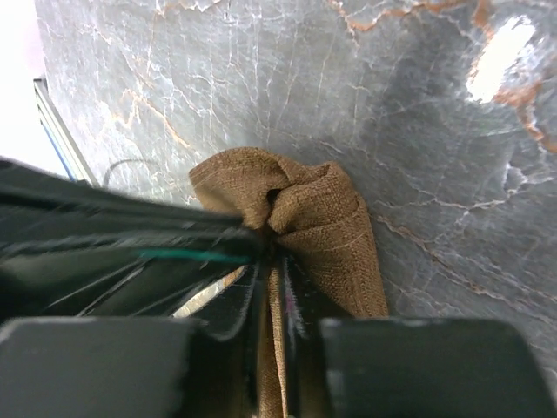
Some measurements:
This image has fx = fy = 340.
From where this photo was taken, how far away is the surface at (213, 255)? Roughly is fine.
Approx. 0.11 metres
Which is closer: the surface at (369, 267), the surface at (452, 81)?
The surface at (452, 81)
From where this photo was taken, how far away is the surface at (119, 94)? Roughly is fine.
Approx. 0.27 metres
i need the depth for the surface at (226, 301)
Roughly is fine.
Approx. 0.09 metres
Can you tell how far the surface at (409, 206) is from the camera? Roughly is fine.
Approx. 0.11 metres
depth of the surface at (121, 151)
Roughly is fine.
Approx. 0.30 metres
